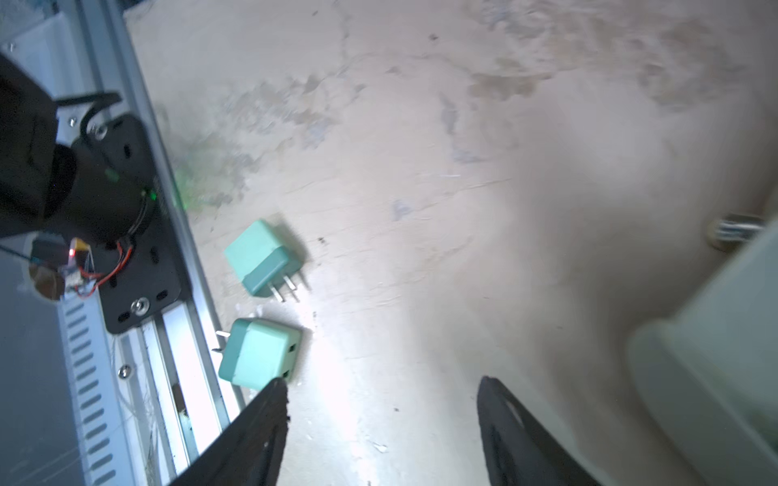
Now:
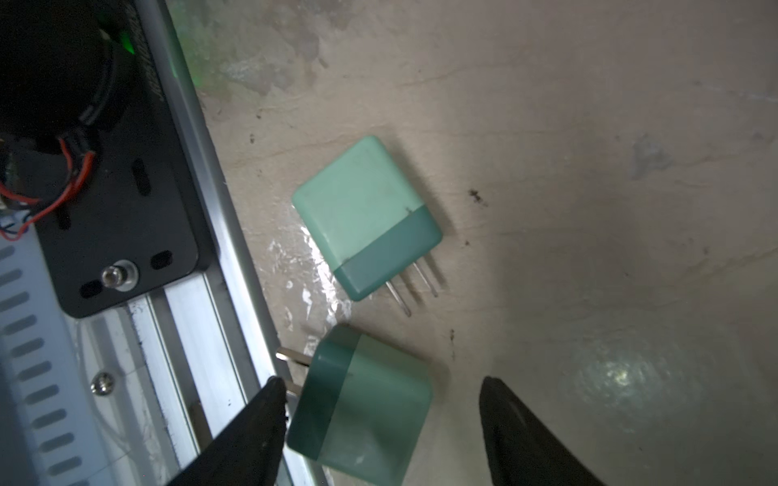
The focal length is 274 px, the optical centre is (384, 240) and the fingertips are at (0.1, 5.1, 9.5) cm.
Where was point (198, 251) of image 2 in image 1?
[181, 287]
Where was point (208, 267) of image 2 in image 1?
[187, 298]
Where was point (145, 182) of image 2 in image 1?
[156, 257]
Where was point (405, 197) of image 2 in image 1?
[272, 243]
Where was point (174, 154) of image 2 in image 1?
[171, 242]
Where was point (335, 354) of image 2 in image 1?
[241, 324]
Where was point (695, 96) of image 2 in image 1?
[417, 179]
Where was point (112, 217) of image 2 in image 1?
[138, 277]
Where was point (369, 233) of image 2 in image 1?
[255, 262]
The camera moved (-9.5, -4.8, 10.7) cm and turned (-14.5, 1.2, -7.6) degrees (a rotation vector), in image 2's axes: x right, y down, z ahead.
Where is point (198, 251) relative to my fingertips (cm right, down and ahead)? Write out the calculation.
Match in image 1: (181, 287)
Lens distortion: small, but non-square pixels can throw off triangulation
Depth by eye ≈ 11.9 cm
Right of the camera = (x − centre x) × depth ÷ focal length = (198 − 384) × 11.9 ÷ 274 = -8.1 cm
Down from the camera = (y − centre y) × depth ÷ focal length = (251 − 240) × 11.9 ÷ 274 = 0.5 cm
Offset = (right, down, depth) − fingertips = (-8.1, 0.5, 11.9) − (0.1, 5.1, 9.5) = (-8.2, -4.6, 2.4) cm
Would closing now pinch that exact spot? no
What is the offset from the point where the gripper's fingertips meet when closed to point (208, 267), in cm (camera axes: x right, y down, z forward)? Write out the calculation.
Match in image 1: (187, 298)
Lens distortion: small
Corrected for the turn = (187, 298) rotated by (14.5, -1.2, 7.6) degrees = (179, 201)
Parallax in y = 201 − 267 = -66 px
Pixels from centre = 201 − 240 = -39 px
Depth = (focal length × move down − pixels from centre × move ahead) ÷ parallax = (274 × (-4.8) − (-39) × 10.7) ÷ (-66) = (-1315.2 − (-417.3)) ÷ (-66) = -897.9 ÷ (-66) = 13.6 cm
Right of the camera = (x − centre x) × depth ÷ focal length = (208 − 384) × 13.6 ÷ 274 = -8.7 cm
Down from the camera = (y − centre y) × depth ÷ focal length = (267 − 240) × 13.6 ÷ 274 = 1.3 cm
Offset = (right, down, depth) − fingertips = (-8.7, 1.3, 13.6) − (0.1, 5.1, 9.5) = (-8.8, -3.8, 4.1) cm
Would closing now pinch that exact spot? no
